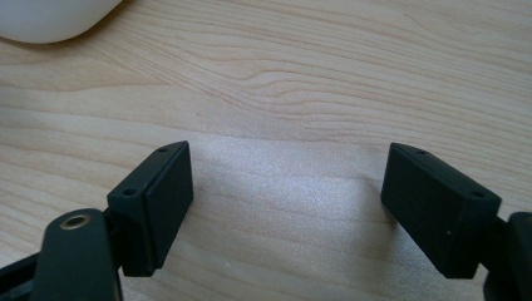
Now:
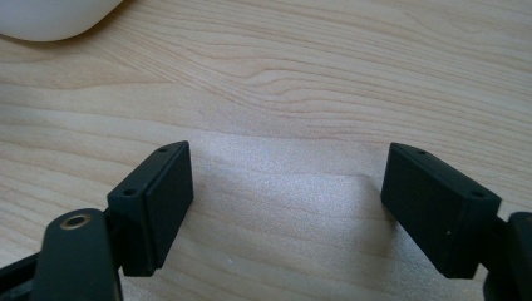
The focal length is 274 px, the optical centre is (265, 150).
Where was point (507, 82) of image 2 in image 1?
[506, 83]
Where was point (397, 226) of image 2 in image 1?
[396, 228]
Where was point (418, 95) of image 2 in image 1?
[417, 97]
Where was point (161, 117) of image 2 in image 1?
[159, 119]
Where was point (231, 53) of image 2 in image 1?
[229, 54]
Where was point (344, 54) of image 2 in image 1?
[343, 56]
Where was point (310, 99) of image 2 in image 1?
[309, 101]
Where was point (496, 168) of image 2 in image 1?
[495, 170]
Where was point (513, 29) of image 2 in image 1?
[513, 30]
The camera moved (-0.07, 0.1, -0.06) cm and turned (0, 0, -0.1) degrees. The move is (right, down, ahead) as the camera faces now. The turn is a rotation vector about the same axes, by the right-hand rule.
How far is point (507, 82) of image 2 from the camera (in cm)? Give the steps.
In image 1: (506, 83)
Lens distortion: small
With the camera's turn undone = (506, 83) rotated by (0, 0, 0.1) degrees = (506, 83)
Shift in x = 506 - 507 = -1 px, too small to triangulate
Depth: about 13.0 cm
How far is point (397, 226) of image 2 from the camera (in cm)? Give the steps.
In image 1: (396, 228)
Lens distortion: small
With the camera's turn undone = (396, 228) rotated by (0, 0, 0.1) degrees = (396, 228)
Shift in y = 228 - 226 = 2 px, too small to triangulate
Depth: about 9.8 cm
